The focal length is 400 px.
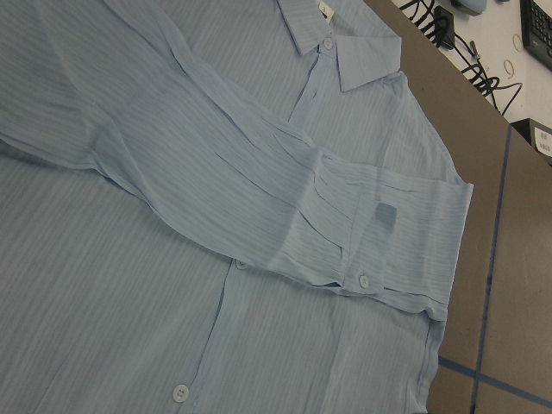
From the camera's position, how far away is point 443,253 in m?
0.496

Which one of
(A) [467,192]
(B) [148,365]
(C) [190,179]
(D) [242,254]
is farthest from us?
(A) [467,192]

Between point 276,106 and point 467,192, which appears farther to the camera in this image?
point 467,192

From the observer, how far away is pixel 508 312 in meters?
0.591

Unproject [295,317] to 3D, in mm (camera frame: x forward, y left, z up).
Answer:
(372, -18, -101)

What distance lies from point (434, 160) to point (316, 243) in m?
0.233

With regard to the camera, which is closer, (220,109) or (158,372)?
(158,372)

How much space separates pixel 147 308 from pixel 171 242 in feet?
0.169

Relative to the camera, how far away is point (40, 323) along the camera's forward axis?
256mm

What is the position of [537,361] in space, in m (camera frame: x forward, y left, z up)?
(0.624, -0.409, -0.239)

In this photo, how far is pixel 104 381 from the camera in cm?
27.3

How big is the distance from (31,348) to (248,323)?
0.523 ft

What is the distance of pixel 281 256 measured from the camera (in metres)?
0.365

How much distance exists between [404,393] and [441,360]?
0.253 feet

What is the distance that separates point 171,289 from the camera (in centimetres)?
30.7

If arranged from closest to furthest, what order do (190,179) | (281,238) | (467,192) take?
(190,179)
(281,238)
(467,192)

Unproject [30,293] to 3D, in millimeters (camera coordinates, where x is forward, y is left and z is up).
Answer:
(255, 157, -54)

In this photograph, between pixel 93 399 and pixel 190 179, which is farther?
pixel 190 179

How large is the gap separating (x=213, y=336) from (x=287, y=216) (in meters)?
0.125

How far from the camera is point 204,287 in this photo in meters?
0.323

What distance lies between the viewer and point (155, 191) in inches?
12.15

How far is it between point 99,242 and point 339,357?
25.0 centimetres

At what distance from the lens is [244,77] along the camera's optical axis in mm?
371
